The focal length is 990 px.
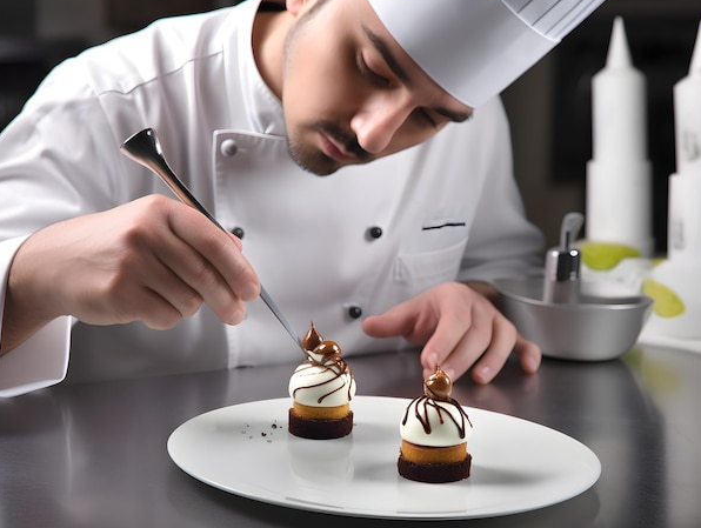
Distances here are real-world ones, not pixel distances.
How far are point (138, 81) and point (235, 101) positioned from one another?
0.50ft

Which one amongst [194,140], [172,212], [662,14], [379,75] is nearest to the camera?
[172,212]

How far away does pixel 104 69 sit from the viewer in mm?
1534

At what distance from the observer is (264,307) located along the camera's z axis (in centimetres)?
155

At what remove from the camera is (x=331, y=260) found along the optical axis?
1.59 m

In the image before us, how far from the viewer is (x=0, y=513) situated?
0.88 meters

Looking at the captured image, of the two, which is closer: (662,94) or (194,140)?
(194,140)

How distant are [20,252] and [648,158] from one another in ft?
5.88

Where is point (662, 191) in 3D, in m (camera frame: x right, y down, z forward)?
(0.80, -0.19, 2.53)

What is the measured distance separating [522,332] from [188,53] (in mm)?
675

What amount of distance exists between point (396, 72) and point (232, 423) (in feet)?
1.60

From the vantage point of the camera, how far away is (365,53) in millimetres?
1265

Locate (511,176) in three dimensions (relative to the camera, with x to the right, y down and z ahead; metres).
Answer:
(0.31, -0.17, 1.91)

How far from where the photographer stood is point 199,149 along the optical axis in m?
1.54

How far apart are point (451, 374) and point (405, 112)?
1.17 ft

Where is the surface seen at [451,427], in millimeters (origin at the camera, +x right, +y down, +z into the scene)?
(100, 162, 980)

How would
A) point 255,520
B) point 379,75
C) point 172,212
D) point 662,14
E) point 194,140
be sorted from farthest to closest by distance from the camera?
point 662,14
point 194,140
point 379,75
point 172,212
point 255,520

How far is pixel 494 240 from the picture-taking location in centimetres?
188

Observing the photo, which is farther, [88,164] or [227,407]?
[88,164]

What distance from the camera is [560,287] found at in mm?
1500

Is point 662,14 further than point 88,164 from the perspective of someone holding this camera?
Yes

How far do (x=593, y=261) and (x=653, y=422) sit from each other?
854 mm

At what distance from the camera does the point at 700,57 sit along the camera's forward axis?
1.86 metres
